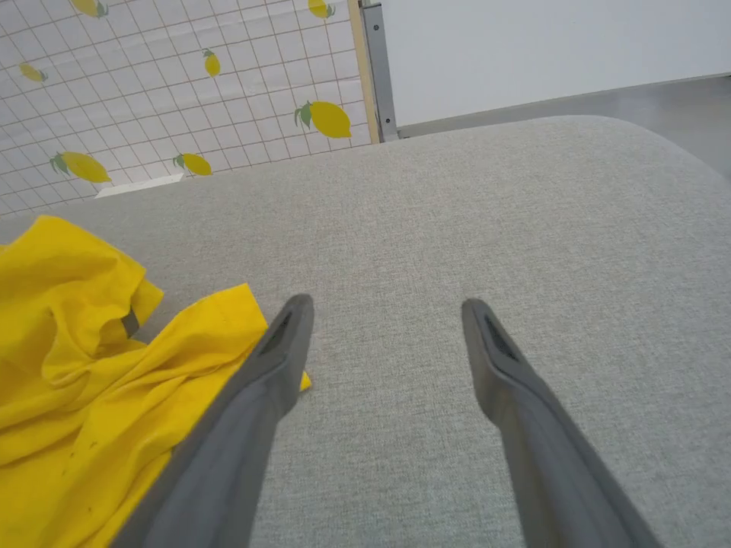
**Question:** How do the spot at (141, 175) and the spot at (311, 464) compare, which is closer to the camera?
**Answer:** the spot at (311, 464)

**Question:** Give the depth of the spot at (638, 284) relative to the camera. Roughly is fine. Write numbers in words.
**Answer:** twenty-two centimetres

**Question:** If I'm looking through this camera, how far away is the spot at (557, 70)? Roughly is fine. Write numbers in words.
**Answer:** ninety-three centimetres

**Question:** Are the camera and the spot at (369, 105) separated by more than 200 centimetres?
**Answer:** no

